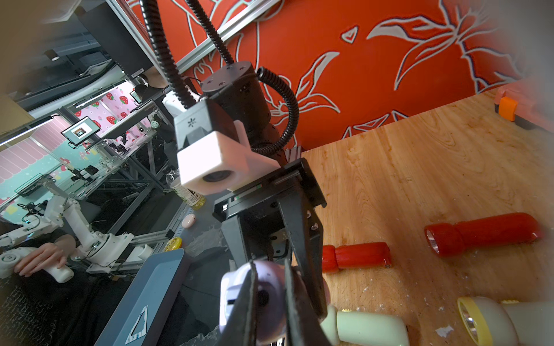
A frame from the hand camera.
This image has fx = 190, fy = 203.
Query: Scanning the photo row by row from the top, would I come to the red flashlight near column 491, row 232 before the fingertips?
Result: Yes.
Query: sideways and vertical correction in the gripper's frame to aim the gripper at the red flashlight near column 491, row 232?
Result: Right: 12.3 in and down: 4.4 in.
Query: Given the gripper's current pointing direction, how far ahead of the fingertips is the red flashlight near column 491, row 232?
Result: Roughly 5.9 in.
